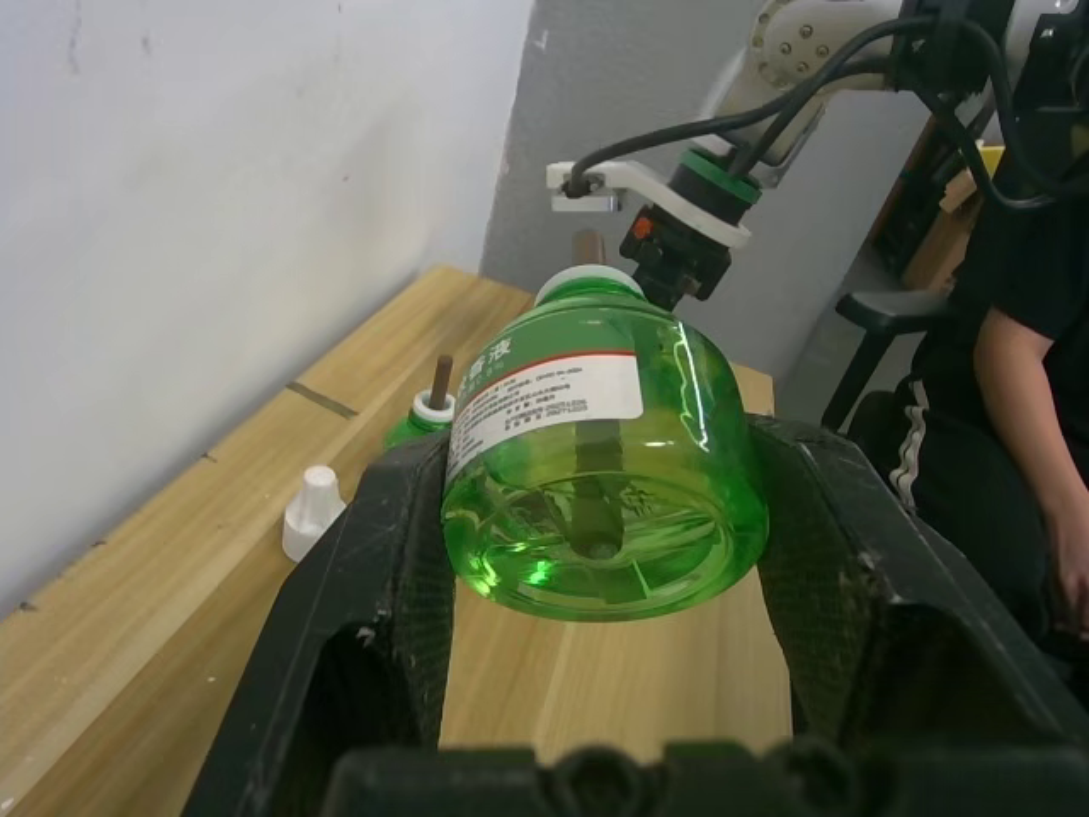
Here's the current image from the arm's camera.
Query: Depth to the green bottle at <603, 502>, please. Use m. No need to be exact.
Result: 0.08
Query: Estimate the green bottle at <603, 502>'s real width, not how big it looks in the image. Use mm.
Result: 39
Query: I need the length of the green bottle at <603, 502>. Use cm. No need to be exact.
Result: 6
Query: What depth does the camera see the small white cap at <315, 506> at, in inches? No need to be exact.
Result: 11
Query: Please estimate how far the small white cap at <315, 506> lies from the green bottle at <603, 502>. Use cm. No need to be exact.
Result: 22
